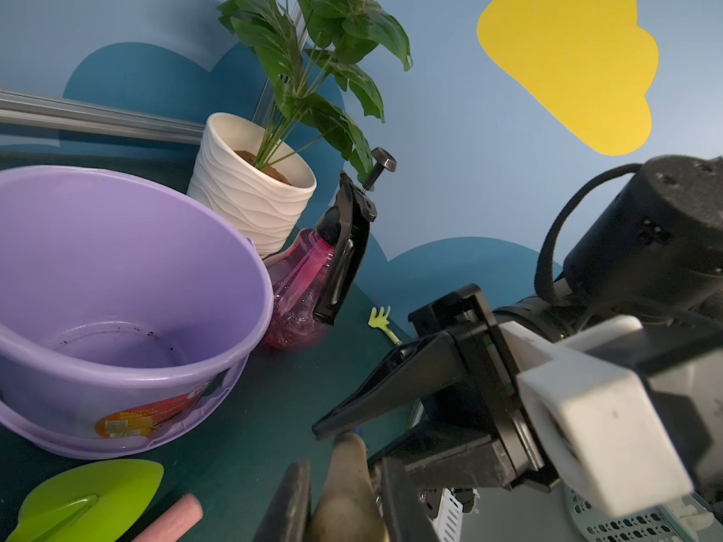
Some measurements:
Given the white plant pot @ (241, 187) and the lilac bucket @ (62, 243), return the one farther from the camera. Tell me briefly.
The white plant pot lies farther out.
Check which of the lime-green trowel @ (99, 497) and the spot at pixel (14, 68) is farther from the camera. Tell me briefly.
It's the spot at pixel (14, 68).
camera to the pink spray bottle @ (307, 281) distance pls
Tell me briefly.
It's about 16 in away.
